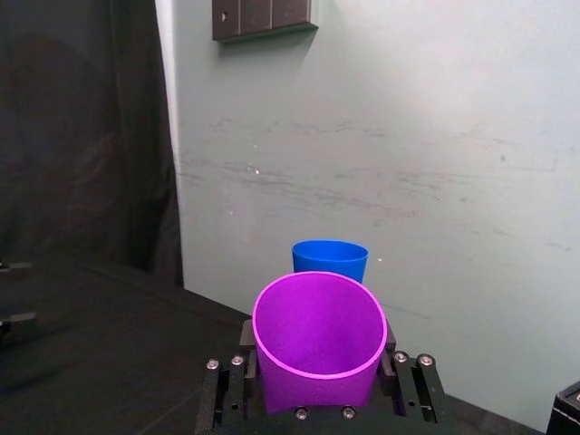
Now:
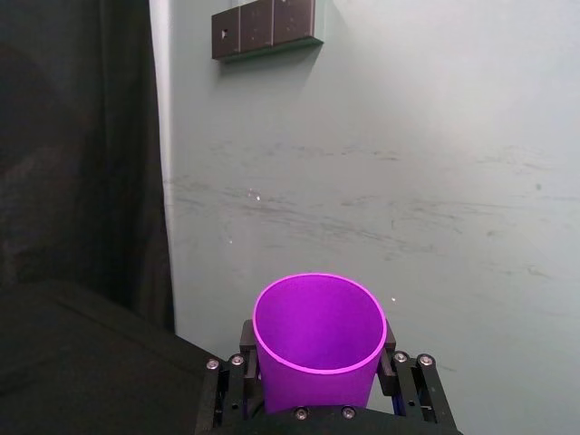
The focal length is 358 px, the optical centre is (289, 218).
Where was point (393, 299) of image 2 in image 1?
[380, 259]
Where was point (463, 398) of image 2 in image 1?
[438, 341]
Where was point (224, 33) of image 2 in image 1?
[224, 16]
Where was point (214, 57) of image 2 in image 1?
[214, 38]
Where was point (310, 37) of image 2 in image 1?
[306, 22]
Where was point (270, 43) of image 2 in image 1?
[269, 27]
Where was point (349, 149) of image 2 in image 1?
[341, 126]
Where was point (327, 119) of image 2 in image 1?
[322, 98]
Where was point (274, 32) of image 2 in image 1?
[272, 16]
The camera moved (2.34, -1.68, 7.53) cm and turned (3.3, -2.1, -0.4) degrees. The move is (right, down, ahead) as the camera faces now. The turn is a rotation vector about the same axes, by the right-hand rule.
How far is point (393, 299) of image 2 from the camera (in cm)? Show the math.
In image 1: (380, 259)
Lens distortion: small
With the camera's turn undone = (380, 259) rotated by (-3.3, 2.1, 0.4) degrees = (395, 281)
Parallax in y = 281 − 299 = -18 px
Pixels from centre = 281 − 218 = 63 px
Depth = (focal length × move down − pixels from centre × move ahead) / parallax = (358 × (-1.68) − 63 × 7.53) / (-18) = (-601.44 − 474.39) / (-18) = -1075.83 / (-18) = 59.8 cm
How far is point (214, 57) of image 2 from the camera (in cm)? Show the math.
In image 1: (214, 38)
Lens distortion: small
With the camera's turn undone = (214, 38) rotated by (-3.3, 2.1, 0.4) degrees = (231, 64)
Parallax in x = 231 − 214 = 17 px
Pixels from centre = 231 − 289 = -58 px
Depth = (focal length × move right − pixels from centre × move ahead) / parallax = (358 × 2.34 − (-58) × 7.53) / 17 = (837.72 − (-436.74)) / 17 = 1274.46 / 17 = 75.0 cm
